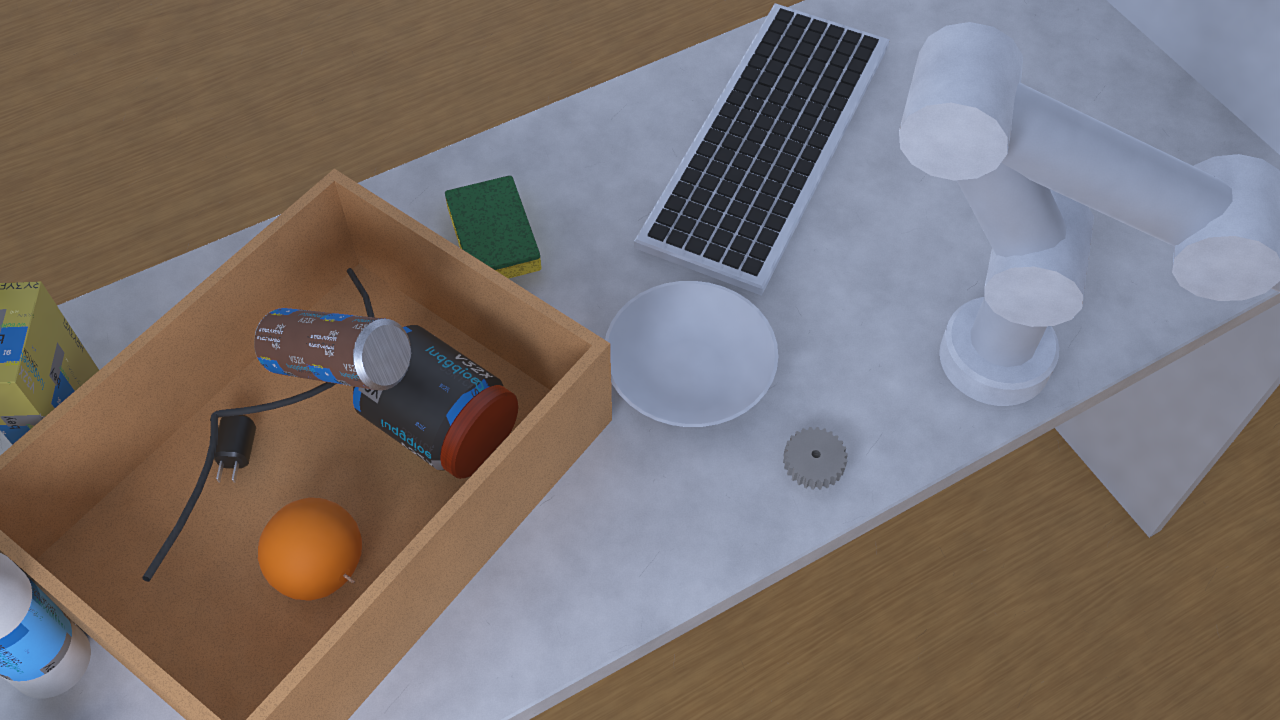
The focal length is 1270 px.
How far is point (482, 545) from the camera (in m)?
1.001
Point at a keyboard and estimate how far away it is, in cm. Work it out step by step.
Location: (763, 149)
Edge pixels: (708, 116), (822, 174)
Apparent size = sqrt((822 - 708)^2 + (174 - 116)^2) = 128 px
True size ≈ 13.0 cm
Distance = focal length * true size / apparent size = 1270 * 13.0 / 128 = 129.0 cm
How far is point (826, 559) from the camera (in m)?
1.735
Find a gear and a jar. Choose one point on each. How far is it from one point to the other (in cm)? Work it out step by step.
Gear: at (815, 458), depth ≈ 106.7 cm
Jar: at (442, 407), depth ≈ 98.0 cm
Offset in the image plane ≈ 30.3 cm
Depth offset = 106.7 - 98.0 = 8.7 cm
Total distance = sqrt(offset in the image plane^2 + depth offset^2) = sqrt(30.3^2 + 8.7^2) = 31.5 cm
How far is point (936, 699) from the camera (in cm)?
163.1
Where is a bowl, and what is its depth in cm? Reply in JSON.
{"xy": [691, 353], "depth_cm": 113.5}
